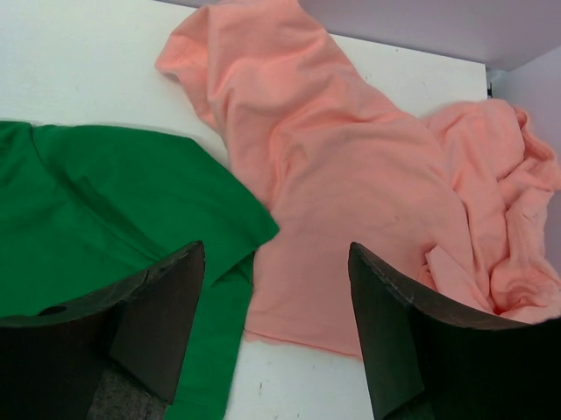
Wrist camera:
Approach-axis distance from fingertips to the pink cloth at (x=444, y=194), please. -> 132 millimetres
What's the fingertip-to-target distance if the target is the green cloth at (x=100, y=201)? -> 171 millimetres
Identify whether the pink cloth at (x=444, y=194) is left or right of the gripper in the image. -> right
